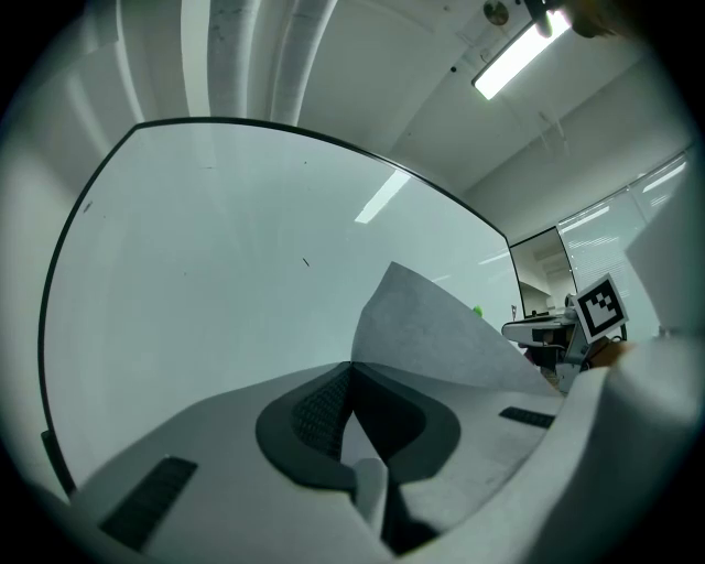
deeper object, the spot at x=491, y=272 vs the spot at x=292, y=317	The spot at x=491, y=272.
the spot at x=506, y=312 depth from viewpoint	375 mm.
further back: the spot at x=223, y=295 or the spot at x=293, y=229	The spot at x=293, y=229.
